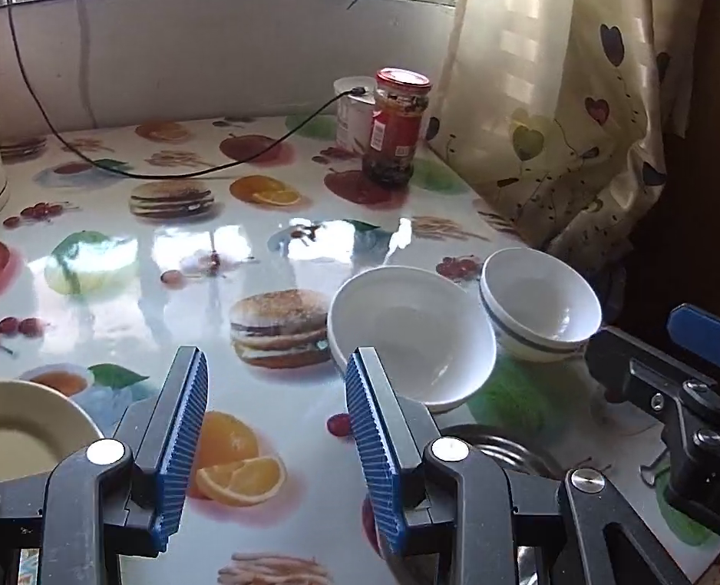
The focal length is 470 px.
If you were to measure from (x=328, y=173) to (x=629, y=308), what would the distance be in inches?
31.56

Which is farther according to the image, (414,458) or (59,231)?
(59,231)

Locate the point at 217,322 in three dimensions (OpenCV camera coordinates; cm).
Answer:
(-11.2, 2.4, 36.1)

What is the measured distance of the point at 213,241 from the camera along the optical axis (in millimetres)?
433

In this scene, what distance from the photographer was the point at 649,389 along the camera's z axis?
0.124 meters

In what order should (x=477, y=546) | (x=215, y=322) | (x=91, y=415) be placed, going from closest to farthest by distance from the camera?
1. (x=477, y=546)
2. (x=91, y=415)
3. (x=215, y=322)

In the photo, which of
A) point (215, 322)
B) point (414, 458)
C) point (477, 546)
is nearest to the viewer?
point (477, 546)

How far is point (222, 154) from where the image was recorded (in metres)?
0.563

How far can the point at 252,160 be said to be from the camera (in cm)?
56.4

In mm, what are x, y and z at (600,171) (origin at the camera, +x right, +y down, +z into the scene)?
(402, -182, 685)

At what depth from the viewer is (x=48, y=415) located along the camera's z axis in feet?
0.768

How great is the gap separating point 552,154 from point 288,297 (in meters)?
0.481

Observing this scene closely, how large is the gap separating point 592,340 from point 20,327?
38.1cm

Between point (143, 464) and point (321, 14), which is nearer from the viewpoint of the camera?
point (143, 464)

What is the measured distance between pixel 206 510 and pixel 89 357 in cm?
14.7

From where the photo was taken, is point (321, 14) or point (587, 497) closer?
point (587, 497)

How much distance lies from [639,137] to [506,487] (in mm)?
744

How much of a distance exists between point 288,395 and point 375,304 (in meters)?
0.088

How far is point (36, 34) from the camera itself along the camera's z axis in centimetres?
44.7

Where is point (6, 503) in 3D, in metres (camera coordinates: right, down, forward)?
(-0.058, 0.040, 0.059)

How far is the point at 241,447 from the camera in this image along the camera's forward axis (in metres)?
0.287

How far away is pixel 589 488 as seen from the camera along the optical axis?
7.4cm

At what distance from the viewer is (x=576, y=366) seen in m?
0.395
